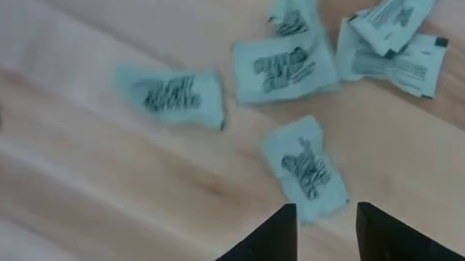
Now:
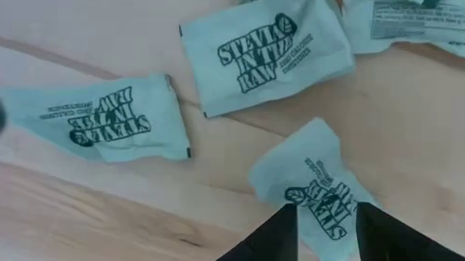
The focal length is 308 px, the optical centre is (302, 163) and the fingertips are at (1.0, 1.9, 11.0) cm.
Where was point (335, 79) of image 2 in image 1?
[325, 93]
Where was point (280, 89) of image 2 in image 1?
[289, 93]
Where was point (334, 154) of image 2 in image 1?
[318, 140]
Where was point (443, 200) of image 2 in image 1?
[387, 183]
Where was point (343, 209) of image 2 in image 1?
[319, 178]
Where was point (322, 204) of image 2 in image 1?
[305, 174]
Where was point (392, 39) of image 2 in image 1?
[364, 74]
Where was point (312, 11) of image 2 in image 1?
[317, 49]
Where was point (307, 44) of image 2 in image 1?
[311, 67]
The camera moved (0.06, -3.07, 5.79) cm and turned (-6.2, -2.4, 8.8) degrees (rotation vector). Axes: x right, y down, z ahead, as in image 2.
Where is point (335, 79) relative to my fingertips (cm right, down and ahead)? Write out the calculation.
Match in image 1: (325, 93)
Lens distortion: small
Corrected for the turn = (325, 93) rotated by (6.2, 2.4, -8.8) degrees = (325, 53)
Disparity in y = 53 - 79 = -26 px
Pixels from centre = 53 - 163 = -110 px
Depth = (focal length × move down - pixels from centre × move ahead) / disparity = (308 × (-3.07) - (-110) × 5.79) / (-26) = (-945.56 - (-636.9)) / (-26) = -308.66 / (-26) = 11.9 cm
Right of the camera = (x - centre x) × depth / focal length = (335 - 302) × 11.9 / 308 = 1.3 cm
Down from the camera = (y - centre y) × depth / focal length = (79 - 163) × 11.9 / 308 = -3.2 cm
From the fingertips = (right, down, depth) - fingertips = (1.3, -3.2, 11.9) - (1.0, 1.9, 11.0) = (0.3, -5.1, 0.9) cm
Between the fingers? no
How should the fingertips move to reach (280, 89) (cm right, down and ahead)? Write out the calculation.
Match in image 1: (289, 93)
Lens distortion: small
Corrected for the turn = (289, 93) rotated by (6.2, 2.4, -8.8) degrees = (288, 59)
Disparity in y = 59 - 89 = -30 px
Pixels from centre = 59 - 163 = -104 px
Depth = (focal length × move down - pixels from centre × move ahead) / disparity = (308 × (-3.07) - (-104) × 5.79) / (-30) = (-945.56 - (-602.16)) / (-30) = -343.4 / (-30) = 11.4 cm
Right of the camera = (x - centre x) × depth / focal length = (280 - 302) × 11.4 / 308 = -0.8 cm
Down from the camera = (y - centre y) × depth / focal length = (89 - 163) × 11.4 / 308 = -2.7 cm
From the fingertips = (right, down, depth) - fingertips = (-0.8, -2.7, 11.4) - (1.0, 1.9, 11.0) = (-1.8, -4.6, 0.4) cm
Between the fingers? no
